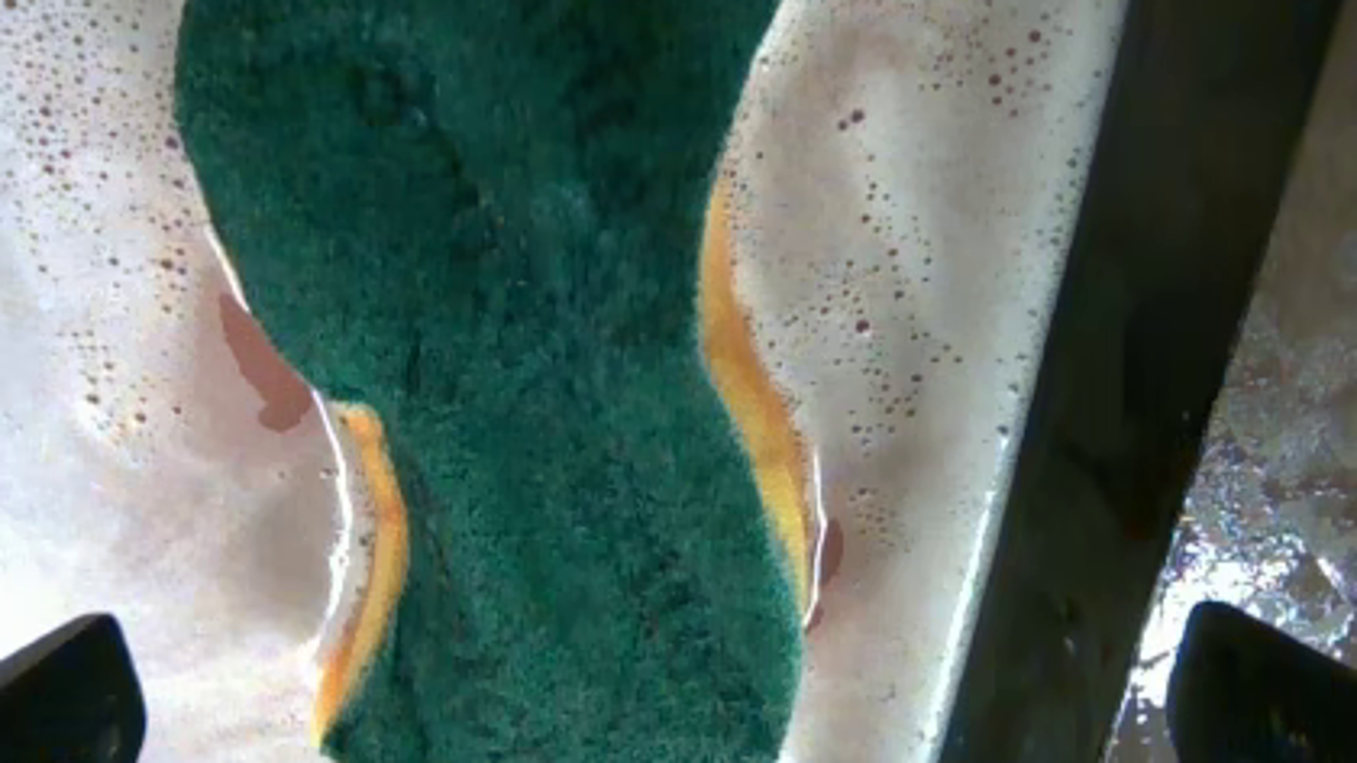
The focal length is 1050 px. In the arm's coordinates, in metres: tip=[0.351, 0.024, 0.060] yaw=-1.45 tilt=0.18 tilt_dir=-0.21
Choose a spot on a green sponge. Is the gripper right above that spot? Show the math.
Green sponge: pixel (515, 360)
Where the gripper would land: (637, 496)
Offset right in the image ≈ -0.014 m
Offset up in the image ≈ 0.018 m
Image right, in the arm's axes = (cos(yaw), sin(yaw)) = (cos(-1.45), sin(-1.45)) = (0.121, -0.993)
Image up, in the arm's axes = (-sin(yaw), cos(yaw)) = (0.993, 0.121)
Move = offset right × image right + offset up × image up = -0.014 × (0.121, -0.993) + 0.018 × (0.993, 0.121) = (0.016, 0.016) m
Goal = tip + move = (0.351, 0.024) + (0.016, 0.016) = (0.367, 0.040) m
Distance to move = √(0.016² + 0.016²) = 0.023 m
Lined up (within 0.02 m)? 0.023 ≥ 0.02, so no
